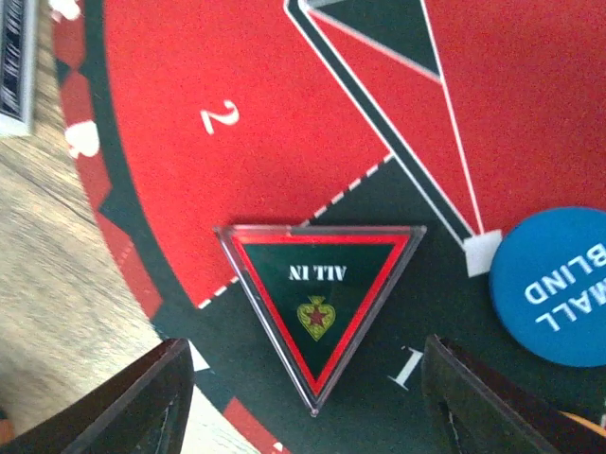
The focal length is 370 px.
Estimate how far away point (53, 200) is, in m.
0.148
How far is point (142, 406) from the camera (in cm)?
6.7
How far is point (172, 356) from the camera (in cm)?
8.1
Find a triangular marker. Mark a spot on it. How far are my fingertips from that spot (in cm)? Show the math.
Where the fingertips would meet: at (307, 360), depth ≈ 9.5 cm
Triangular marker: at (318, 283), depth ≈ 12.6 cm
Forward = object depth − fingertip depth = 12.6 − 9.5 = 3.1 cm
Right of the fingertips ≈ 0.4 cm
Down from the fingertips ≈ -1.5 cm
Distance = √(forward² + right² + down²) = √(3.1² + 0.4² + (-1.5)²) = 3.5 cm
